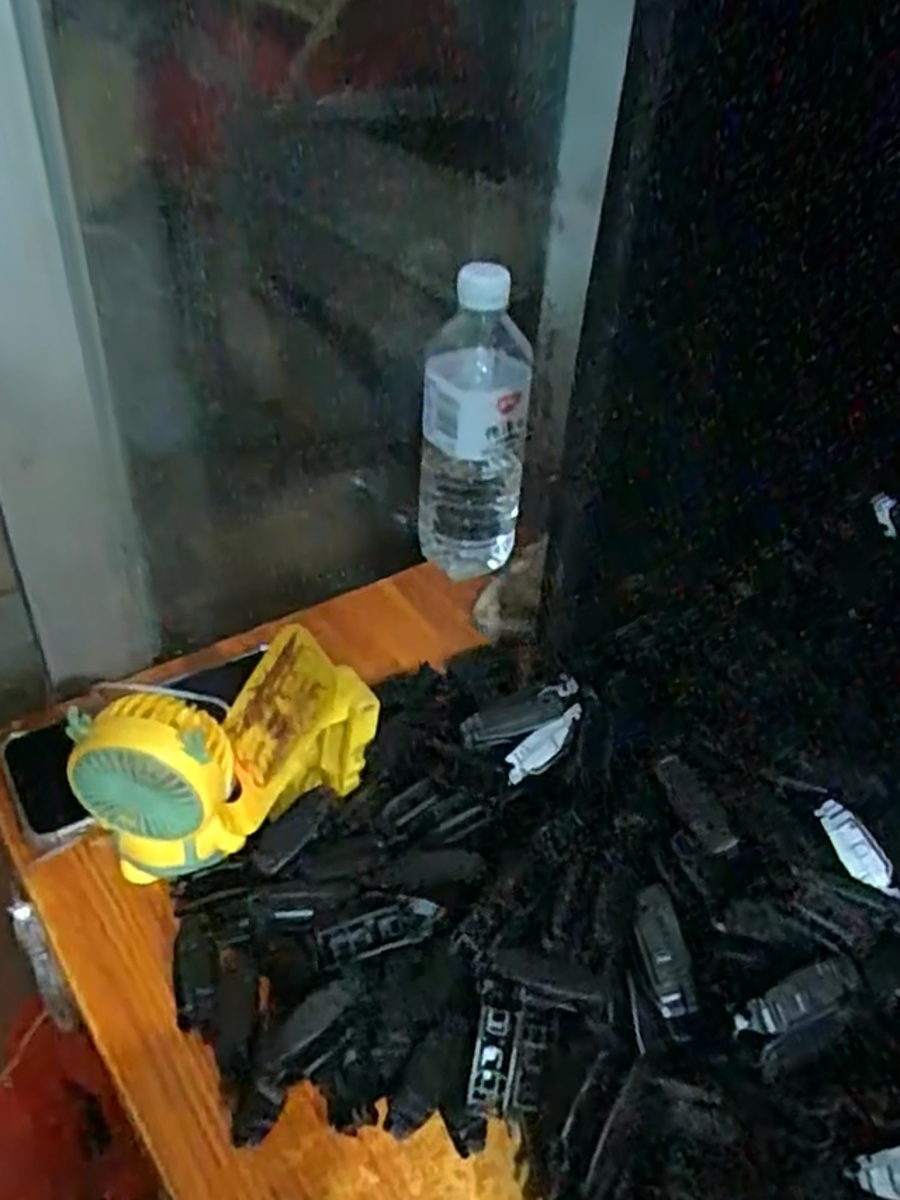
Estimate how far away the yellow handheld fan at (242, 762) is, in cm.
43.9
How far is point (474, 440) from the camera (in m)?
0.596
